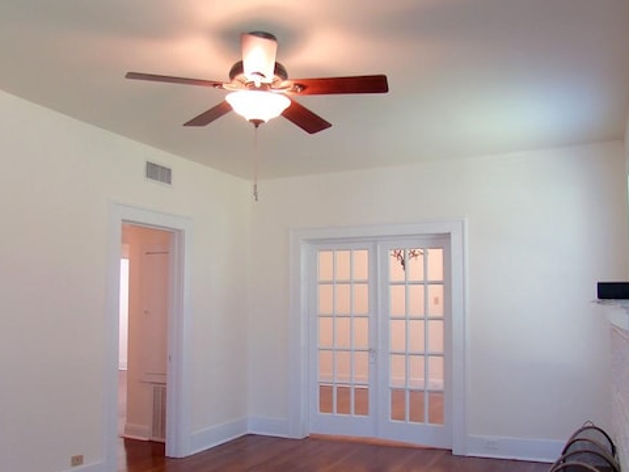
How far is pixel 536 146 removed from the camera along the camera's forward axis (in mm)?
5264

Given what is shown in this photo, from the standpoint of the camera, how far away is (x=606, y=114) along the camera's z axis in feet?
14.4

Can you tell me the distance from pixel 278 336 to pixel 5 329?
2.98 m

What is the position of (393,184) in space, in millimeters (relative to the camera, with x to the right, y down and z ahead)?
(765, -497, 5921)

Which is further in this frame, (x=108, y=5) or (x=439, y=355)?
(x=439, y=355)

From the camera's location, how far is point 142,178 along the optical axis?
5.02m

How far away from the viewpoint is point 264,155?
5.48 meters

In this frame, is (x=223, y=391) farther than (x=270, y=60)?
Yes

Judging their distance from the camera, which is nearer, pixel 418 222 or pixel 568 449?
pixel 568 449

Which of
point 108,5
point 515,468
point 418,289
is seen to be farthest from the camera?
point 418,289

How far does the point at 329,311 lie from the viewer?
627 cm

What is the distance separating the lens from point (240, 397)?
20.3 feet

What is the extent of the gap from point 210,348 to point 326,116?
8.58 ft

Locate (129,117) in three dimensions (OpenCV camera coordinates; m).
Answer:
(-1.33, -0.85, 4.37)

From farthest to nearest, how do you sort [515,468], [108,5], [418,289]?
[418,289] → [515,468] → [108,5]

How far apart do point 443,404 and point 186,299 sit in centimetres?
259

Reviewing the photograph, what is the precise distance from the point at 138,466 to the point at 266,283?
2.23 meters

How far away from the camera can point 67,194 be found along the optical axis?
4.30m

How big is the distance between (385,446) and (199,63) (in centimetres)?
394

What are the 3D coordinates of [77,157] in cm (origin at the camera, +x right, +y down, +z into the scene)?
(-173, -57, 443)

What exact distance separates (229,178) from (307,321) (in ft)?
5.49

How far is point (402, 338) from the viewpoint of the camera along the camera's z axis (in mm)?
5896

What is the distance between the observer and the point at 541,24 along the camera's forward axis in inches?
118
